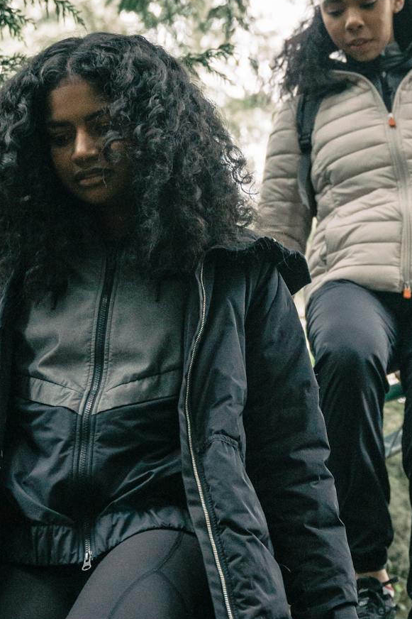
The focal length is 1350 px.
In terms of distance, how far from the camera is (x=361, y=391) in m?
3.80

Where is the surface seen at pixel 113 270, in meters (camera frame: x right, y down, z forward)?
(-0.19, -0.08, 2.75)

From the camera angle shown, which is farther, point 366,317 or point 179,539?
point 366,317

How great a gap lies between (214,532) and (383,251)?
1854mm

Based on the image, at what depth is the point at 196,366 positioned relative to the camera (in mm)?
2508

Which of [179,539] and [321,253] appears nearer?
[179,539]

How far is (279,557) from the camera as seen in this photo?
2.53 m

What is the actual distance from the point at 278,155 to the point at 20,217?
1.70 m

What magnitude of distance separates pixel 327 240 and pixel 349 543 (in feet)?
3.05

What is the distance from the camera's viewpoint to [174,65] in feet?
9.67

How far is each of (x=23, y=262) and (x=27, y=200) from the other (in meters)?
0.13

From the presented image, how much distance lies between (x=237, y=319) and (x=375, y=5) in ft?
6.66

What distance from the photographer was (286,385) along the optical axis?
8.69 ft

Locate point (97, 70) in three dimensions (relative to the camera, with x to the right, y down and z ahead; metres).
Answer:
(-0.23, -0.50, 2.83)

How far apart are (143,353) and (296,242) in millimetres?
1897

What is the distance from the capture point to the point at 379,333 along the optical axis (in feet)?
12.7

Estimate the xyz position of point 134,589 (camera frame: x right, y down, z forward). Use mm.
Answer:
(-120, 470, 2254)

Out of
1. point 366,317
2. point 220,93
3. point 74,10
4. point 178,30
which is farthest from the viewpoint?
point 220,93

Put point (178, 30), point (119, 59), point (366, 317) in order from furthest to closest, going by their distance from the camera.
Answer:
point (178, 30), point (366, 317), point (119, 59)

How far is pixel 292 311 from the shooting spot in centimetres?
279

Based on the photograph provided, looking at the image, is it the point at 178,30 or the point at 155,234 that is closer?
the point at 155,234

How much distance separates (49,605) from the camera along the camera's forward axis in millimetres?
2411

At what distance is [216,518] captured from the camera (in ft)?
7.62
